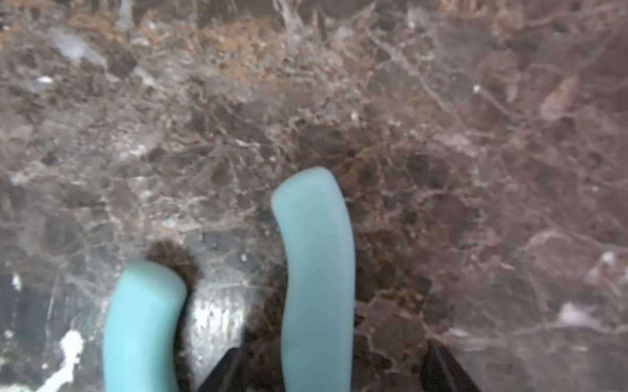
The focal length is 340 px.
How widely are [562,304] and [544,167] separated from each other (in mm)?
37

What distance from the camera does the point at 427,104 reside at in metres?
0.089

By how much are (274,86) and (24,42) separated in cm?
6.9

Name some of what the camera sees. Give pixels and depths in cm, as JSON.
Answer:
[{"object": "outer teal knife", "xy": [314, 269], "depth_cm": 9.0}]

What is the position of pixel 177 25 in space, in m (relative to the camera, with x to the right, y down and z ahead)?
(-0.036, -0.042, 0.091)

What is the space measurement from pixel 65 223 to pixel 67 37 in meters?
0.048

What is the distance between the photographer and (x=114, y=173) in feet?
0.323

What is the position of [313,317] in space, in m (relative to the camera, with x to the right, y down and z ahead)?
(0.000, 0.029, 0.091)

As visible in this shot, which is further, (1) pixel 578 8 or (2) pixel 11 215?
(2) pixel 11 215

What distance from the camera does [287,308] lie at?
95mm

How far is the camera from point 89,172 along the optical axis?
0.099 m

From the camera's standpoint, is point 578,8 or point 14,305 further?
point 14,305

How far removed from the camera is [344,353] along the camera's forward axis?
0.305ft

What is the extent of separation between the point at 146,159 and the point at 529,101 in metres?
0.105

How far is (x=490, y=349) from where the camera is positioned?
9.9cm

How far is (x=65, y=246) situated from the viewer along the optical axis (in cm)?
10.3

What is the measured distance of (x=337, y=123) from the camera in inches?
3.61
